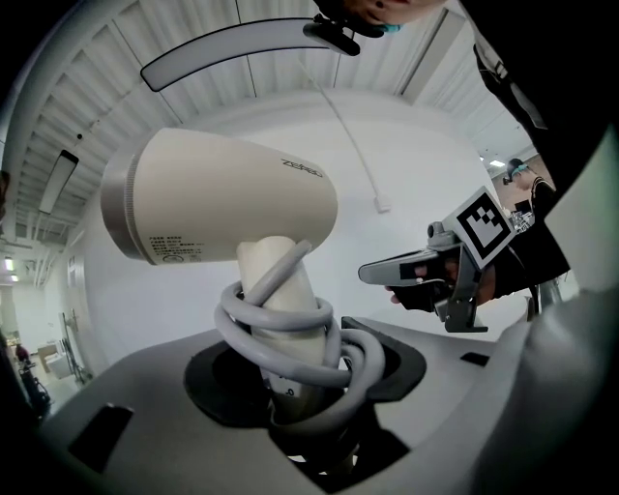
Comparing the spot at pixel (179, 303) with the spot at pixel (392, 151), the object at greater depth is the spot at pixel (392, 151).
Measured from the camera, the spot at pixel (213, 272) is 65 cm away.
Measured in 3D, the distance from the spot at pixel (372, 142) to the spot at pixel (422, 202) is 48 cm.
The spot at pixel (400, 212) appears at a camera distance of 71 cm.
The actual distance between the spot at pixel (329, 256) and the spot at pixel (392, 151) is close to 80 cm.
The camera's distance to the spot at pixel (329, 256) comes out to 68 cm.
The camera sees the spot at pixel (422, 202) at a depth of 73 cm.
